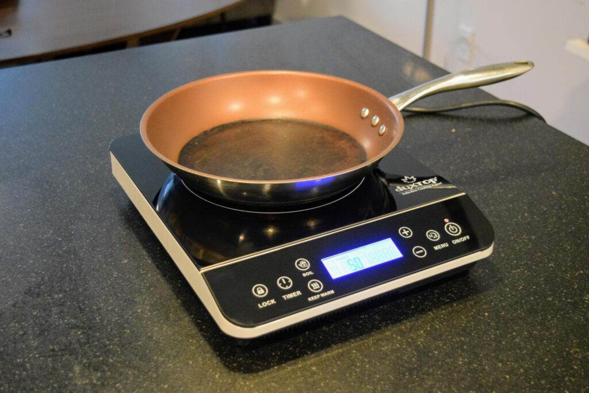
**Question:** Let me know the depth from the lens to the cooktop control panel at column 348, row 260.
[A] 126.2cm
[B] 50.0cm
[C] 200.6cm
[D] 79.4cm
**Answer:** D

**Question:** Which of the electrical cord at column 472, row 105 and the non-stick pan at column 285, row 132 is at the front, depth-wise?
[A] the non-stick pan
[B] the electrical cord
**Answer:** A

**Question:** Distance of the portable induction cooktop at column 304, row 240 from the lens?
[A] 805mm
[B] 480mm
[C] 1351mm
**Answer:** A

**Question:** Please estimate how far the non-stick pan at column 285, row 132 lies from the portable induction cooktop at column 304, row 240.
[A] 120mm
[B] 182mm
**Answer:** B

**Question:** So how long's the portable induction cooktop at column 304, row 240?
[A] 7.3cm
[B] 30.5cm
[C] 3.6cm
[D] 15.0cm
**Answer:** B

